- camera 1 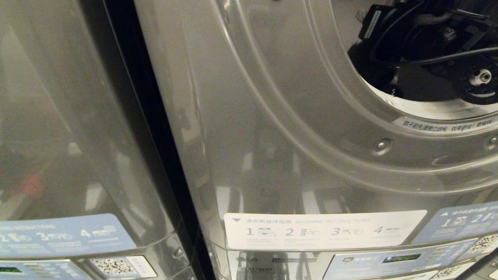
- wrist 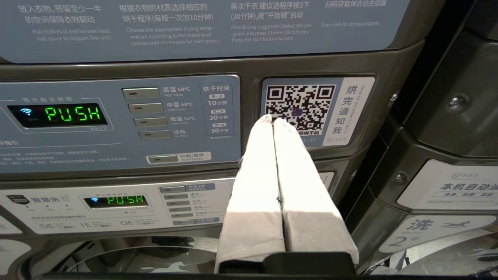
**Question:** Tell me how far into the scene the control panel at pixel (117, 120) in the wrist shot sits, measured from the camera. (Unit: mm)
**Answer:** approximately 215 millimeters

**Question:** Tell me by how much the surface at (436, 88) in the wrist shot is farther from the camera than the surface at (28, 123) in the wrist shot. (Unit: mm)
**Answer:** approximately 68 millimeters

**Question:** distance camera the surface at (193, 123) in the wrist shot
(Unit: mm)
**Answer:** approximately 225 millimeters

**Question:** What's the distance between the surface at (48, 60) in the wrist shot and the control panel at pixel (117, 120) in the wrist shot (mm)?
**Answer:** approximately 61 millimeters

